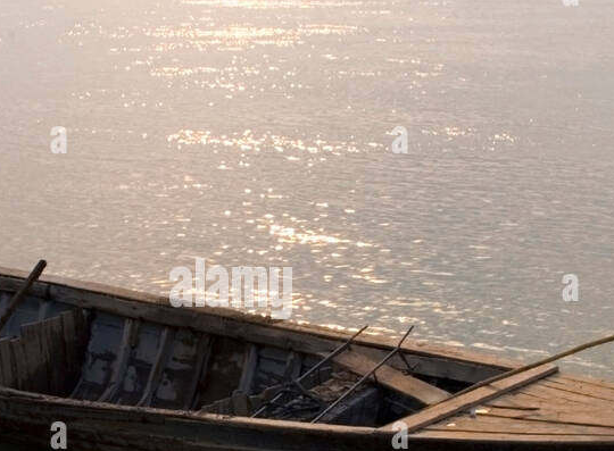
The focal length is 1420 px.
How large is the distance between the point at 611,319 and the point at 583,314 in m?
0.34

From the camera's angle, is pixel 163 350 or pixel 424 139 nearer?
pixel 163 350

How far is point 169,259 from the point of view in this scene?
18.3 metres

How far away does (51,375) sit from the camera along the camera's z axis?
41.0 feet

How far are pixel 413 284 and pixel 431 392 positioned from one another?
6.71 m

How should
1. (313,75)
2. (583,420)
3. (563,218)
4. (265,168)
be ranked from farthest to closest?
(313,75)
(265,168)
(563,218)
(583,420)

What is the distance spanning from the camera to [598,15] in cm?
5812

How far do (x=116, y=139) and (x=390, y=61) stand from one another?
15.2m

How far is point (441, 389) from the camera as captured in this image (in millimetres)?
10544

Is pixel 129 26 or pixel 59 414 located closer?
pixel 59 414

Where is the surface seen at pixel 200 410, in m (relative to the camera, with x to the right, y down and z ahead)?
(-0.82, 1.44, 10.90)

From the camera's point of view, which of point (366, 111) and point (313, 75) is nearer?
point (366, 111)

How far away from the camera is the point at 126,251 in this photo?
18.6 meters

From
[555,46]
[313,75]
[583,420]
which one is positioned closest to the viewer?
[583,420]

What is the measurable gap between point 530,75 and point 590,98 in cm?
457

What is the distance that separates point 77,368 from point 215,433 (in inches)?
117

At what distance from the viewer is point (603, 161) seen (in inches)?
982

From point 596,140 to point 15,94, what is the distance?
14.2 m

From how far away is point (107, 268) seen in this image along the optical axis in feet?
58.2

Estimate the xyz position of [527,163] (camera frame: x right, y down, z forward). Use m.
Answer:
(3.79, -1.07, 24.90)

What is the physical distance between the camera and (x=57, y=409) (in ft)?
35.6

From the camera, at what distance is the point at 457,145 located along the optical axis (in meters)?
26.6

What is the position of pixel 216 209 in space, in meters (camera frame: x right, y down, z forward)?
(-1.35, -0.24, 21.19)
